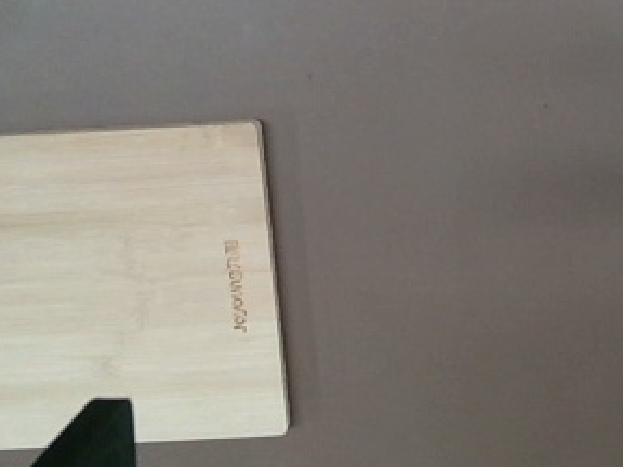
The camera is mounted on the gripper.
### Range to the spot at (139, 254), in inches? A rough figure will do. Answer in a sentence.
The depth of the spot at (139, 254) is 25 inches.

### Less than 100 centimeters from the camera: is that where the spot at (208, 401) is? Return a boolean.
true

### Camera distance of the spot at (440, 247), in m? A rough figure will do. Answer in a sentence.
The camera is separated from the spot at (440, 247) by 0.61 meters.

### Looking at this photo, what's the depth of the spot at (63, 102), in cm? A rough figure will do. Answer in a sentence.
The z-distance from the camera to the spot at (63, 102) is 61 centimeters.

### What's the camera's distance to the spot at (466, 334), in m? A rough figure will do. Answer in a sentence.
In camera coordinates, the spot at (466, 334) has a depth of 0.63 meters.

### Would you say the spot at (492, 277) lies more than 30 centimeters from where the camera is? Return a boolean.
true

